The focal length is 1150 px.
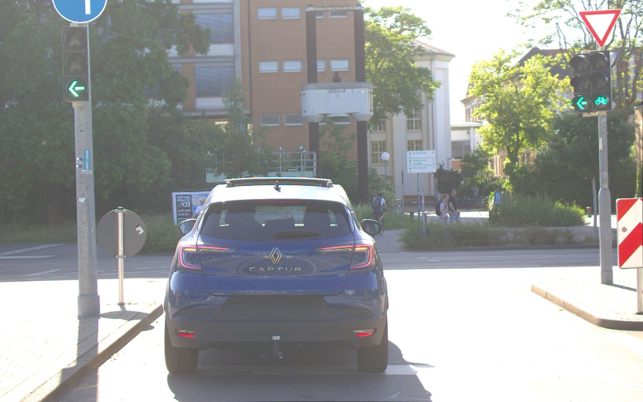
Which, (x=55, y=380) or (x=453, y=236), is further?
(x=453, y=236)

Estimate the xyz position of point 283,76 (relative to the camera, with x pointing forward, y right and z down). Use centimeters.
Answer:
(7826, -247, -812)

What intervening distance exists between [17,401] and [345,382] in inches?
104

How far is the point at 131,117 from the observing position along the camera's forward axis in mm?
51224

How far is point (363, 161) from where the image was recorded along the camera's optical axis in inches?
2603

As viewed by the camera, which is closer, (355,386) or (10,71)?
(355,386)

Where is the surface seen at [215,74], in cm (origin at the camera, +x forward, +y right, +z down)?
(7830, -710, -831)

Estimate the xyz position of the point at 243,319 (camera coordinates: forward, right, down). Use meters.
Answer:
(8.46, -0.56, 0.90)

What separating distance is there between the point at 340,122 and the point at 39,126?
826 inches

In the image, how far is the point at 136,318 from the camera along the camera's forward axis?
1237 cm

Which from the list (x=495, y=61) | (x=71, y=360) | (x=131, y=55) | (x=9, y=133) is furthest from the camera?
(x=495, y=61)

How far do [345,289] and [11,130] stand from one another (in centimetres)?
4304

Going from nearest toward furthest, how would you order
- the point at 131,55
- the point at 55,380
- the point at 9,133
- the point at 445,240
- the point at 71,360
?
1. the point at 55,380
2. the point at 71,360
3. the point at 445,240
4. the point at 9,133
5. the point at 131,55

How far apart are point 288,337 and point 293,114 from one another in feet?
230

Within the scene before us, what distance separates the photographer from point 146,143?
177ft

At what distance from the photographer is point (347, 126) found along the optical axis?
6580 cm

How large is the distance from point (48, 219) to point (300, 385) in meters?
48.4

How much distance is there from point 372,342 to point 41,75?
4325 cm

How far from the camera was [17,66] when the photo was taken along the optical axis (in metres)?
49.8

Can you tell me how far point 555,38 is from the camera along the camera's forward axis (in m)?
69.8

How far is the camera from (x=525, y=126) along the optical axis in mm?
75231

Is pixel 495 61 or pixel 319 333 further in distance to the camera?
pixel 495 61

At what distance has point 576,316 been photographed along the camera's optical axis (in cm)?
1318
